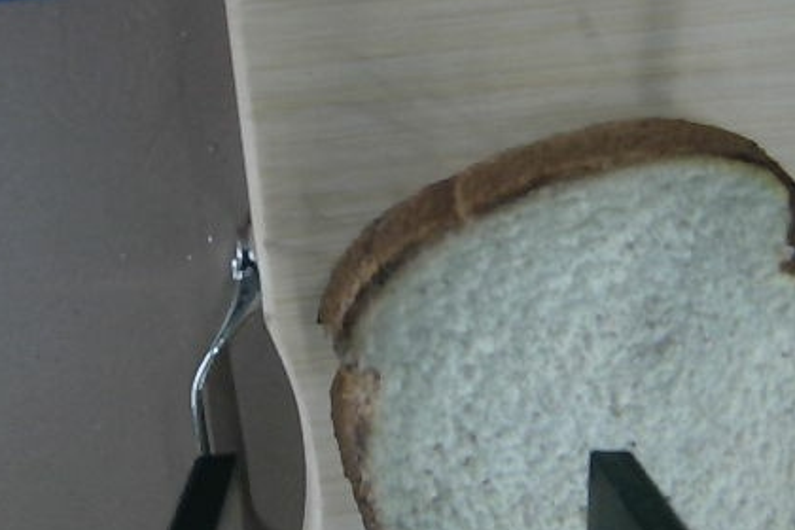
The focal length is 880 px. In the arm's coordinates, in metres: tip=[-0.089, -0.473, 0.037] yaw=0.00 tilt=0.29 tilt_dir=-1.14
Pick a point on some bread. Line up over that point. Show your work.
Bread: pixel (600, 290)
Spot straight below the gripper: (394, 436)
Gap right in the image ≈ 0.039 m
Gap up in the image ≈ 0.031 m
Image right, in the arm's axes = (cos(yaw), sin(yaw)) = (cos(0.00), sin(0.00)) = (1.000, 0.000)
Image up, in the arm's axes = (-sin(yaw), cos(yaw)) = (0.000, 1.000)
Move = gap right × image right + gap up × image up = 0.039 × (1.000, 0.000) + 0.031 × (0.000, 1.000) = (0.039, 0.031) m
Goal = tip + move = (-0.089, -0.473) + (0.039, 0.031) = (-0.050, -0.442) m
Distance to move = √(0.039² + 0.031²) = 0.050 m
Lined up to begin with (within 0.02 m)? 0.050 ≥ 0.02, so no
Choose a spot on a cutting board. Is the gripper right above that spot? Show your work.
Cutting board: pixel (421, 31)
Spot straight below the gripper: (394, 436)
Gap right in the image ≈ 0.006 m
Gap up in the image ≈ 0.080 m
Image right, in the arm's axes = (cos(yaw), sin(yaw)) = (cos(0.00), sin(0.00)) = (1.000, 0.000)
Image up, in the arm's axes = (-sin(yaw), cos(yaw)) = (0.000, 1.000)
Move = gap right × image right + gap up × image up = 0.006 × (1.000, 0.000) + 0.080 × (0.000, 1.000) = (0.006, 0.080) m
Goal = tip + move = (-0.089, -0.473) + (0.006, 0.080) = (-0.083, -0.393) m
Distance to move = √(0.006² + 0.080²) = 0.080 m
Lined up (within 0.02 m)? 0.080 ≥ 0.02, so no
